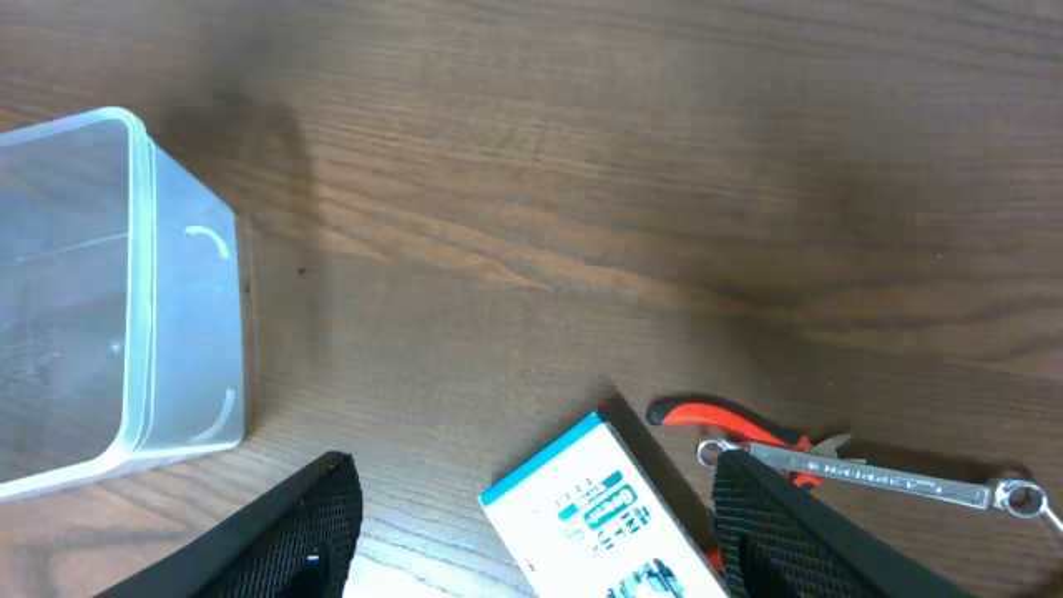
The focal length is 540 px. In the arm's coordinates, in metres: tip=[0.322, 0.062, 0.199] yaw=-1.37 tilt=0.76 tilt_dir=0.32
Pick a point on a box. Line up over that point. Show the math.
Box: at (595, 539)
Spot straight below the gripper: (569, 483)
Offset right in the image: about 0.012 m
Offset up in the image: about -0.025 m
Image right, in the arm's axes = (cos(yaw), sin(yaw)) = (cos(-1.37), sin(-1.37)) = (0.199, -0.980)
Image up, in the arm's axes = (-sin(yaw), cos(yaw)) = (0.980, 0.199)
Move = offset right * image right + offset up * image up = 0.012 * (0.199, -0.980) + (-0.025) * (0.980, 0.199) = (-0.022, -0.017) m
Target = tip + move = (0.322, 0.062) + (-0.022, -0.017) = (0.300, 0.045) m
Length of the move = sqrt((-0.022)^2 + (-0.017)^2) = 0.028 m
Lined up already (within 0.02 m)? 0.028 >= 0.02, so no
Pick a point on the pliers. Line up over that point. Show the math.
Pliers: at (681, 409)
Spot straight below the gripper: (569, 483)
Offset right in the image: about 0.060 m
Offset up in the image: about 0.038 m
Image right, in the arm's axes = (cos(yaw), sin(yaw)) = (cos(-1.37), sin(-1.37)) = (0.199, -0.980)
Image up, in the arm's axes = (-sin(yaw), cos(yaw)) = (0.980, 0.199)
Move = offset right * image right + offset up * image up = 0.060 * (0.199, -0.980) + 0.038 * (0.980, 0.199) = (0.049, -0.051) m
Target = tip + move = (0.322, 0.062) + (0.049, -0.051) = (0.371, 0.011) m
Length of the move = sqrt(0.049^2 + (-0.051)^2) = 0.071 m
Lined up already (within 0.02 m)? 0.071 >= 0.02, so no
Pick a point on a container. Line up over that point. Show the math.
Container: at (160, 379)
Spot straight below the gripper: (569, 483)
Offset right in the image: about -0.187 m
Offset up in the image: about 0.044 m
Image right, in the arm's axes = (cos(yaw), sin(yaw)) = (cos(-1.37), sin(-1.37)) = (0.199, -0.980)
Image up, in the arm's axes = (-sin(yaw), cos(yaw)) = (0.980, 0.199)
Move = offset right * image right + offset up * image up = -0.187 * (0.199, -0.980) + 0.044 * (0.980, 0.199) = (0.006, 0.192) m
Target = tip + move = (0.322, 0.062) + (0.006, 0.192) = (0.328, 0.254) m
Length of the move = sqrt(0.006^2 + 0.192^2) = 0.192 m
Lined up already (within 0.02 m)? 0.192 >= 0.02, so no
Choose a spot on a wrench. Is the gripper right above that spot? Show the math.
Wrench: at (1017, 497)
Spot straight below the gripper: (569, 483)
Offset right in the image: about 0.220 m
Offset up in the image: about -0.005 m
Image right, in the arm's axes = (cos(yaw), sin(yaw)) = (cos(-1.37), sin(-1.37)) = (0.199, -0.980)
Image up, in the arm's axes = (-sin(yaw), cos(yaw)) = (0.980, 0.199)
Move = offset right * image right + offset up * image up = 0.220 * (0.199, -0.980) + (-0.005) * (0.980, 0.199) = (0.039, -0.217) m
Target = tip + move = (0.322, 0.062) + (0.039, -0.217) = (0.361, -0.155) m
Length of the move = sqrt(0.039^2 + (-0.217)^2) = 0.220 m
Lined up (within 0.02 m)? 0.220 >= 0.02, so no
